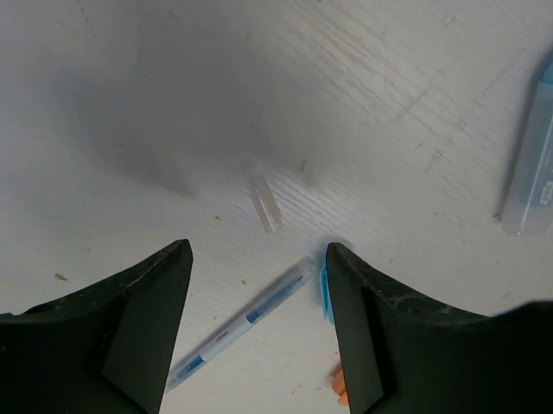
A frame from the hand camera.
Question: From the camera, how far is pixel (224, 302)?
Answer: Approx. 209 mm

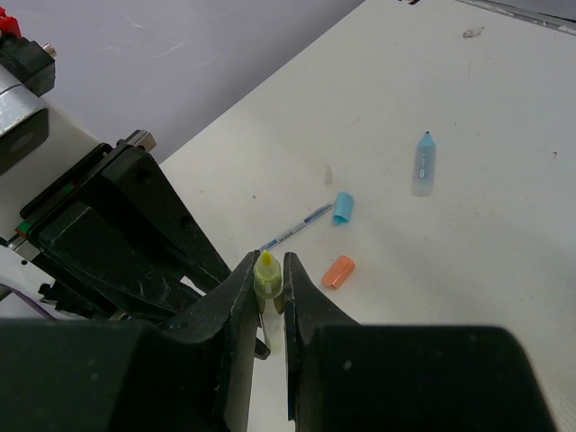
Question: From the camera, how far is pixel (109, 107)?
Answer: Approx. 668 mm

